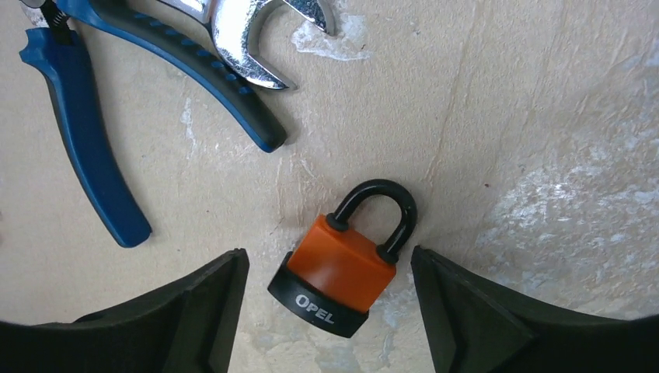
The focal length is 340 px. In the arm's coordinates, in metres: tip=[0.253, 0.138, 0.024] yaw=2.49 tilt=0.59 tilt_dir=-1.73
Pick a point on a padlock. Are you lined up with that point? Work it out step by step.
Padlock: pixel (332, 277)
Spot straight below the gripper: (331, 250)
Gap right in the picture ≈ 0.002 m
Gap up in the picture ≈ -0.010 m
Picture right, in the arm's axes = (cos(yaw), sin(yaw)) = (cos(2.49), sin(2.49)) = (-0.795, 0.606)
Picture up, in the arm's axes = (-sin(yaw), cos(yaw)) = (-0.606, -0.795)
Move = gap right × picture right + gap up × picture up = 0.002 × (-0.795, 0.606) + (-0.010) × (-0.606, -0.795) = (0.004, 0.009) m
Goal = tip + move = (0.253, 0.138) + (0.004, 0.009) = (0.257, 0.147) m
Distance to move = √(0.004² + 0.009²) = 0.010 m
Lined up (within 0.02 m)? 0.010 < 0.02, so yes
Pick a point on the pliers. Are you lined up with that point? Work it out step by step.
Pliers: pixel (56, 54)
Spot straight below the gripper: (331, 250)
Gap right in the picture ≈ -0.126 m
Gap up in the picture ≈ 0.083 m
Picture right, in the arm's axes = (cos(yaw), sin(yaw)) = (cos(2.49), sin(2.49)) = (-0.795, 0.606)
Picture up, in the arm's axes = (-sin(yaw), cos(yaw)) = (-0.606, -0.795)
Move = gap right × picture right + gap up × picture up = -0.126 × (-0.795, 0.606) + 0.083 × (-0.606, -0.795) = (0.050, -0.142) m
Goal = tip + move = (0.253, 0.138) + (0.050, -0.142) = (0.303, -0.004) m
Distance to move = √(0.050² + (-0.142)²) = 0.151 m
Lined up (within 0.02 m)? 0.151 ≥ 0.02, so no
